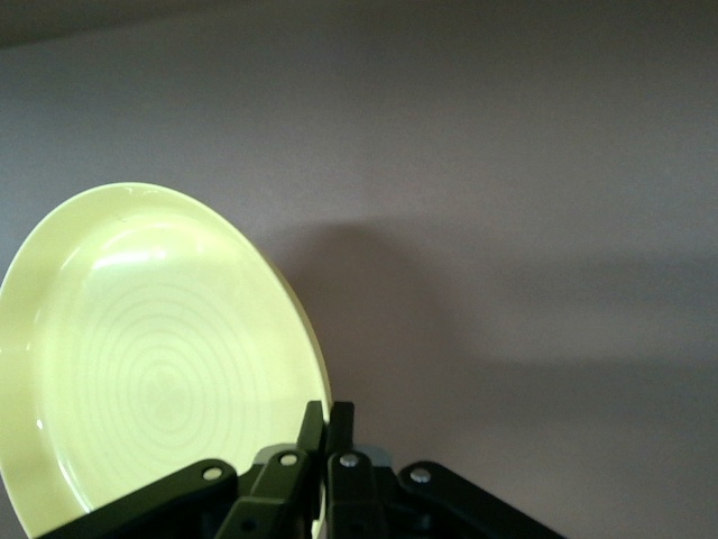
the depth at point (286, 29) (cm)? ~29.6 centimeters
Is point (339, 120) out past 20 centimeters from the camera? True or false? True
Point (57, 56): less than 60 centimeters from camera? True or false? True
